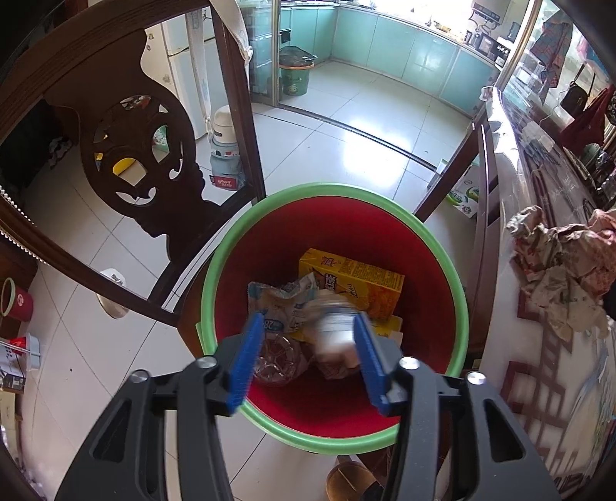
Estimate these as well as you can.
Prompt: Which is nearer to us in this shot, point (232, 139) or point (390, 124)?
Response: point (232, 139)

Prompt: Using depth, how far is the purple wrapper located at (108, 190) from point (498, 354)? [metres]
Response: No purple wrapper in view, so I can't say.

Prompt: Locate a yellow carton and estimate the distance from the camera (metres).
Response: (358, 285), 0.278 m

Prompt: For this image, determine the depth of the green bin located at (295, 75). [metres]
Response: Maybe 1.325 m.

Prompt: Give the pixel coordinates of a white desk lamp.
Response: I don't see the white desk lamp anywhere in the frame.

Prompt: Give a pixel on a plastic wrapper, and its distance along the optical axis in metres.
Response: (281, 301), 0.279 m

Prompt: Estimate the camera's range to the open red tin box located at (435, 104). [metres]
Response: I can't find the open red tin box in this picture.

